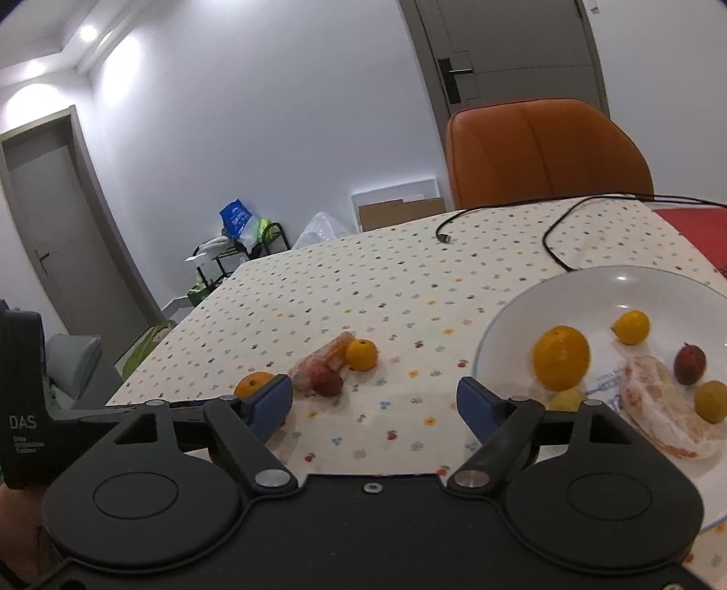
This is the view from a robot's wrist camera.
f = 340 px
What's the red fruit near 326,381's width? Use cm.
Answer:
The red fruit near 326,381 is approximately 3 centimeters in width.
